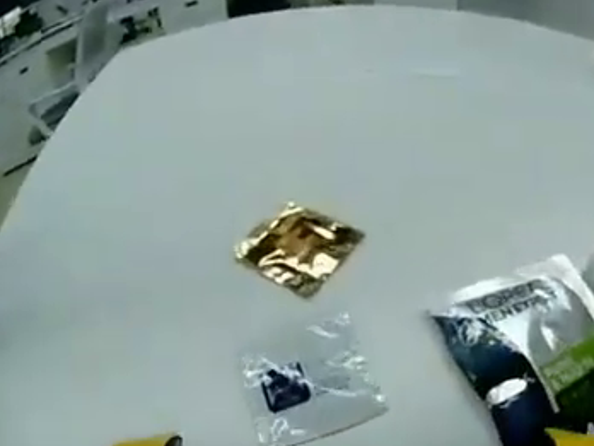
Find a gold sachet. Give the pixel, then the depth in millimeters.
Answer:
[297, 246], 234 millimeters

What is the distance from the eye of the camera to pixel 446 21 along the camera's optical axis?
0.745 m

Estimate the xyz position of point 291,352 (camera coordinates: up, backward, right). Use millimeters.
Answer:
(-67, -180, -4)

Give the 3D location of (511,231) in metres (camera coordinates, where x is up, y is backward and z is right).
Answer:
(-0.002, -0.227, 0.152)

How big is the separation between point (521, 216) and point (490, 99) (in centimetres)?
22.6

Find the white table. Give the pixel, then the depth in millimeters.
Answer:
(449, 120), 347 millimeters

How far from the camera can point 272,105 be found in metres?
0.393

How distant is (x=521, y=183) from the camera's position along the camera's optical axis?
0.266 metres

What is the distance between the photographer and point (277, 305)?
0.666ft

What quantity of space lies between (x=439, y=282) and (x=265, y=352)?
110 mm

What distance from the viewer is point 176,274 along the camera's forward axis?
229 mm

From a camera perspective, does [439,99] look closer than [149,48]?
Yes

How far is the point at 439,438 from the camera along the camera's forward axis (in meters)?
0.136

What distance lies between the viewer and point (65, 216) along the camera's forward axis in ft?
0.980

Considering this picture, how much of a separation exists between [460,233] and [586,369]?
12.4 cm

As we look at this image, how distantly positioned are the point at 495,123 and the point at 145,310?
374mm

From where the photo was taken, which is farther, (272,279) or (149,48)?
(149,48)

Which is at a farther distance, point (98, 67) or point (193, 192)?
point (98, 67)

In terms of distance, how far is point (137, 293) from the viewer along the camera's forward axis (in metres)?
0.221
